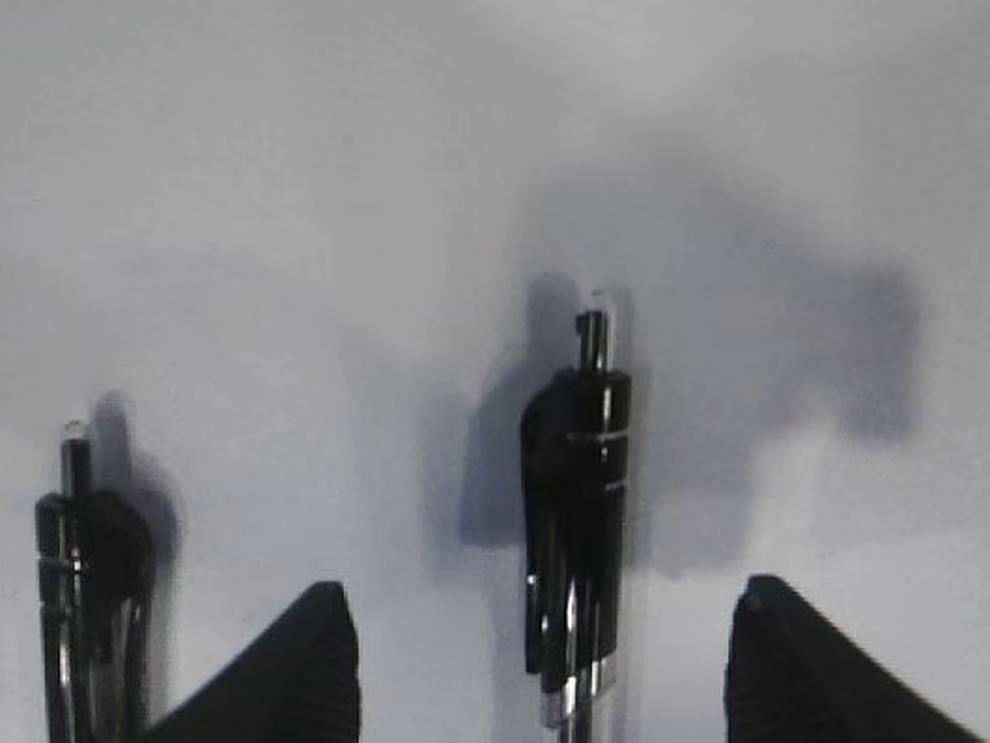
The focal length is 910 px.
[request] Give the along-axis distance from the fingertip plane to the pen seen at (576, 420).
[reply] Approx. 1.9 cm.
